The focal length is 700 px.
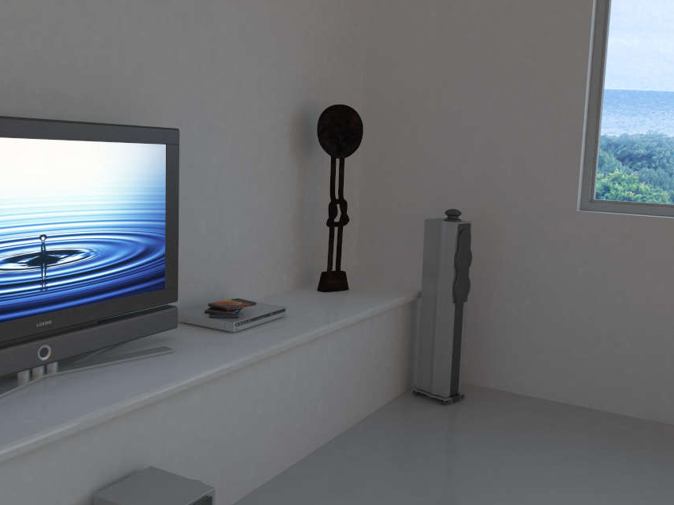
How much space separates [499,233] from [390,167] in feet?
2.90

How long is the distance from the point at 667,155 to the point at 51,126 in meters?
3.32

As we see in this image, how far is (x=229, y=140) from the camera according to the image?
3671 mm

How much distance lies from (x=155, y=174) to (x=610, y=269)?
8.90ft

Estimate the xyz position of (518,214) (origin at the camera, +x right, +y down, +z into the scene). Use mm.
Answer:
(1143, -237, 4395)

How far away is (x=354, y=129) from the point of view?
425 centimetres

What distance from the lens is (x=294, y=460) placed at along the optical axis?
3409mm

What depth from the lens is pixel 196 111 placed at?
344 cm

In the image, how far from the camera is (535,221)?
4.35 meters

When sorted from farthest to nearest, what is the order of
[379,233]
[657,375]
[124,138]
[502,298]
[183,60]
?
[379,233], [502,298], [657,375], [183,60], [124,138]

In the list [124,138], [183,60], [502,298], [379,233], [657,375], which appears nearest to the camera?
[124,138]

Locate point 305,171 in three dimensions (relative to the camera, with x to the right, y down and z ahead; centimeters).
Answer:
(-19, -50, 433)

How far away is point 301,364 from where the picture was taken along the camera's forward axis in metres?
3.38

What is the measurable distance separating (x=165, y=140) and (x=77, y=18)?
0.58m

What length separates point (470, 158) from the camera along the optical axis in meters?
4.52

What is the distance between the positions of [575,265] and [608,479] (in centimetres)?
136

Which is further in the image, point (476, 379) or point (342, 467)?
point (476, 379)

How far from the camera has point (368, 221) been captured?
4939 millimetres

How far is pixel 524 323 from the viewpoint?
4.45m

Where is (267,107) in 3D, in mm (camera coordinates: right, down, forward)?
(-386, -811, 3934)

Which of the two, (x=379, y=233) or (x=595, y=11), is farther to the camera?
(x=379, y=233)

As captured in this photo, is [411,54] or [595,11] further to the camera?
[411,54]

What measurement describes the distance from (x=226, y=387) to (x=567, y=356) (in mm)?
2368
